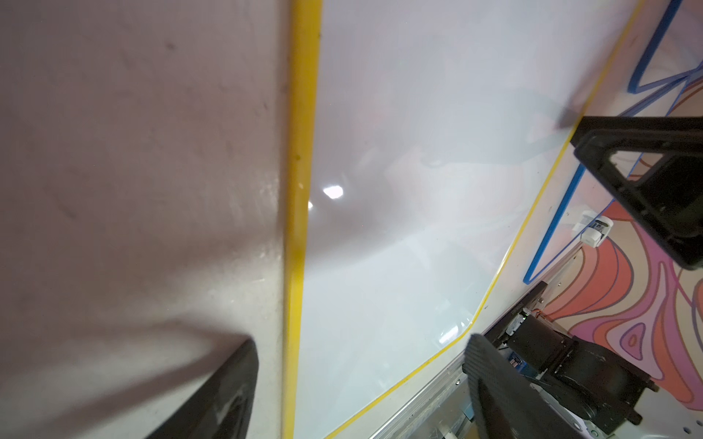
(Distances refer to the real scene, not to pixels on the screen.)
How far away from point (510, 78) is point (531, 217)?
0.155 metres

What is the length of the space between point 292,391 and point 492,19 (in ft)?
0.558

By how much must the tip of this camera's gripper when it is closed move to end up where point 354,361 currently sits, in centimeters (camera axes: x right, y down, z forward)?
(0.2, 3.1, 5.2)

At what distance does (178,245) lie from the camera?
2.52 inches

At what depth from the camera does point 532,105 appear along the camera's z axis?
11.9 cm

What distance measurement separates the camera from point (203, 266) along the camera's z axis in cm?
7.0

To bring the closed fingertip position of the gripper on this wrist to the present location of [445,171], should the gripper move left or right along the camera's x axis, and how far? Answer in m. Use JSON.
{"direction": "right", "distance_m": 0.040}

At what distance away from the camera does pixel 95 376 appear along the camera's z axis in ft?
0.219

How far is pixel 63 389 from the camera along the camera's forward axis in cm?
6.4

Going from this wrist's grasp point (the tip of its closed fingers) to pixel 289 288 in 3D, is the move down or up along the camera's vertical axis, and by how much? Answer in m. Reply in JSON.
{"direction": "up", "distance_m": 0.025}

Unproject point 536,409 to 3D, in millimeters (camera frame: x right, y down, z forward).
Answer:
(47, 46, 62)

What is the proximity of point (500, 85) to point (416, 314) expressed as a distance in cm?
13.0

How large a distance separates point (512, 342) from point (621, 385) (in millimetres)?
117

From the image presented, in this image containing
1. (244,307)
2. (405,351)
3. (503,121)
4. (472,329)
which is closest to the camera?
(244,307)

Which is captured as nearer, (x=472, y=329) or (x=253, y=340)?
(x=253, y=340)

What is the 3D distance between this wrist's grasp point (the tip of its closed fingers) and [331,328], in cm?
2.6

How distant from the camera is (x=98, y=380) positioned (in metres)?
0.068

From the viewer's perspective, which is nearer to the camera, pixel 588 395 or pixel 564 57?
pixel 564 57

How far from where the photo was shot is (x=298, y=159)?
0.071 m

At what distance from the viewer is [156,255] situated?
0.203 ft

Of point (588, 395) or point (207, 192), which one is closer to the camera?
point (207, 192)

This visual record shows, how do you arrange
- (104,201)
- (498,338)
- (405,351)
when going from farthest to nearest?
(498,338)
(405,351)
(104,201)

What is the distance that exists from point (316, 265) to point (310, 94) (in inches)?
2.23

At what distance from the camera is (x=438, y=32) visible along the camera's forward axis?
0.074 meters

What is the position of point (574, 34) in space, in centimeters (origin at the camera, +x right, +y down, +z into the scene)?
(10.4, -7.9, 11.4)

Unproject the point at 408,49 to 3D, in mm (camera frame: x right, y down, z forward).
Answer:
(16, -45, 71)

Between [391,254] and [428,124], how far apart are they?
57mm
